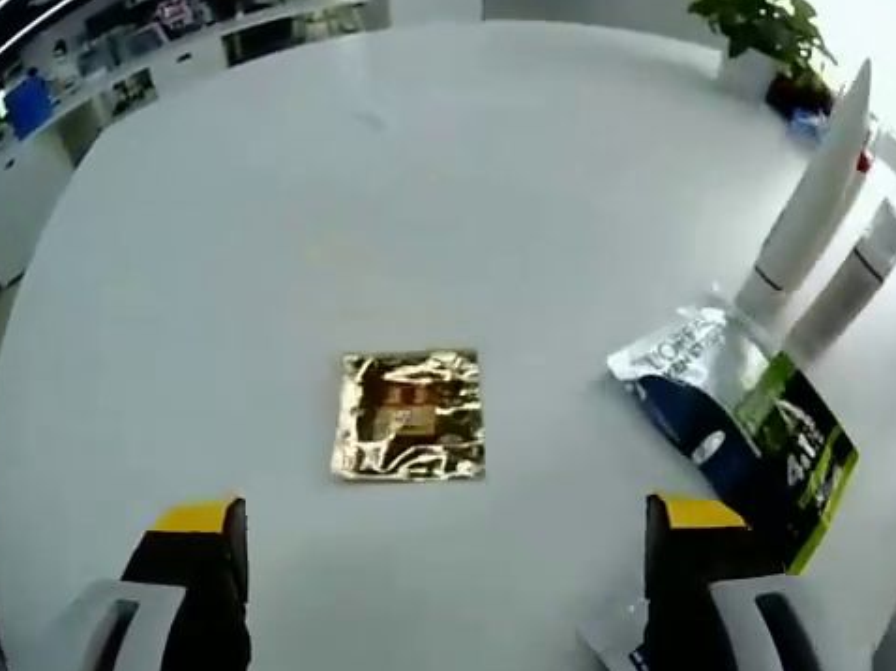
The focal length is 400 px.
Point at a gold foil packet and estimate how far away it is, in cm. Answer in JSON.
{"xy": [409, 415], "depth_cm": 17.0}
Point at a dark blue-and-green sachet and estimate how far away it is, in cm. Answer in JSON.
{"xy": [743, 433], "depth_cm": 14.8}
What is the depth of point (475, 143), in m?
0.316
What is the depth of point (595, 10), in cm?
184.5
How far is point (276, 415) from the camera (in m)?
0.171
